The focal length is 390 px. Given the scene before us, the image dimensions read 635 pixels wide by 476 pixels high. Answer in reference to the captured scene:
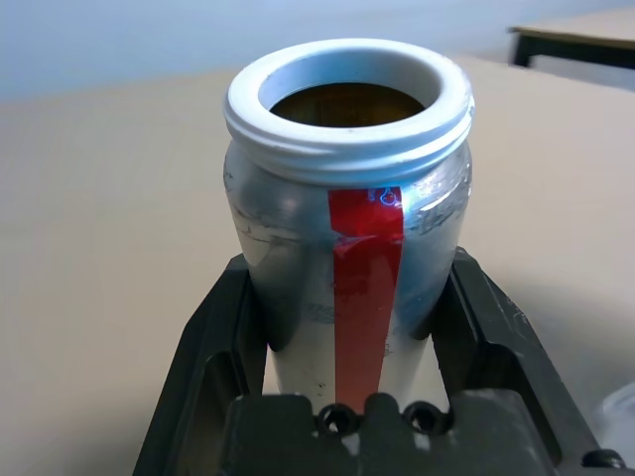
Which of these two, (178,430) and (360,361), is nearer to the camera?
(178,430)

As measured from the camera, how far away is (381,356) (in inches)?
3.70

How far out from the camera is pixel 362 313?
0.265 ft

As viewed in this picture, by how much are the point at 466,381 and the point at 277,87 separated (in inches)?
2.92

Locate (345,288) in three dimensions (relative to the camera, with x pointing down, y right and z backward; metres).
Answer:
(0.009, 0.005, -0.075)

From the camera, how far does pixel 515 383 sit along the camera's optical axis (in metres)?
0.07

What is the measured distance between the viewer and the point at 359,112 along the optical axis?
9.1 cm

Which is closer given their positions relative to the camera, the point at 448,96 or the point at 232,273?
the point at 448,96

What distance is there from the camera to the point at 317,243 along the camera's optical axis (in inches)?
2.70

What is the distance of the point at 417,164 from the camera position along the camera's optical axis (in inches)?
2.45

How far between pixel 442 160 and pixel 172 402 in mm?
63

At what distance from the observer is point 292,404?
0.06 meters

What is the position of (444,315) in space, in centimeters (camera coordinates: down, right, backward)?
(1.9, 3.1, -9.6)

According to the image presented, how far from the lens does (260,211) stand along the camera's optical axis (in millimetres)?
70

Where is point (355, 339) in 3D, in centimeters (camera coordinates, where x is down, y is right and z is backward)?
(2.2, 0.8, -8.7)

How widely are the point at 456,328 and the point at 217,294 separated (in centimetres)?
5.6

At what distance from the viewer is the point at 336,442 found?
0.188 ft

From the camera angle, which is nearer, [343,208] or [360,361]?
[343,208]

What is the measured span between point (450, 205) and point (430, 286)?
0.067ft
